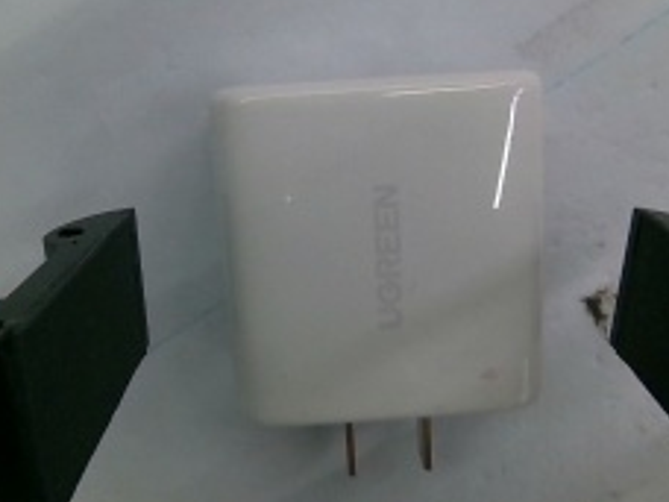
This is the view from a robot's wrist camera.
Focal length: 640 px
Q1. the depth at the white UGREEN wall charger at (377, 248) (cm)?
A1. ~8.6 cm

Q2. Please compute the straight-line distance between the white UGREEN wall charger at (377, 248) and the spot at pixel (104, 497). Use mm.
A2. ~79 mm

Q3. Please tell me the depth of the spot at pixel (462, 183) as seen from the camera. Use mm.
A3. ~86 mm

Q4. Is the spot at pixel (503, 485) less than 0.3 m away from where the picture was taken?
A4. Yes

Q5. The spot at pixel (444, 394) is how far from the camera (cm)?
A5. ~9.1 cm

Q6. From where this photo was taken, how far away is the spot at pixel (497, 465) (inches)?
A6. ~4.9 in

